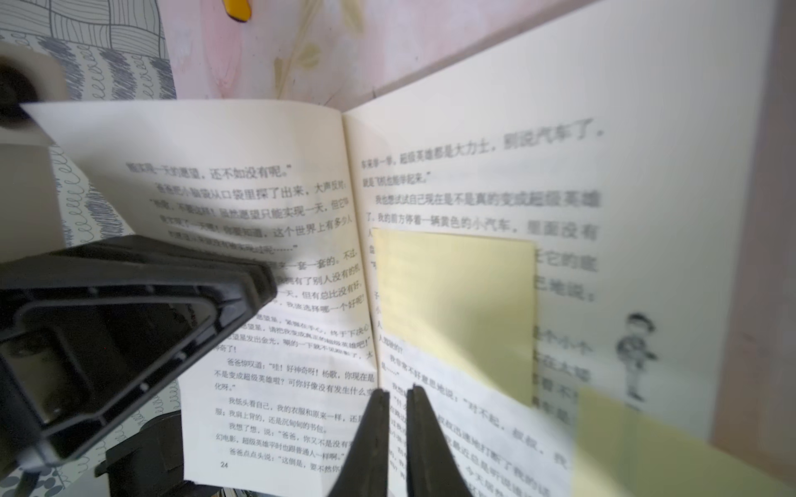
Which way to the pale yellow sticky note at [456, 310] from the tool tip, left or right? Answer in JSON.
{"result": "right"}
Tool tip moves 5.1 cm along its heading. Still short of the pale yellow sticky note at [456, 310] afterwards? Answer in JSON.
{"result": false}
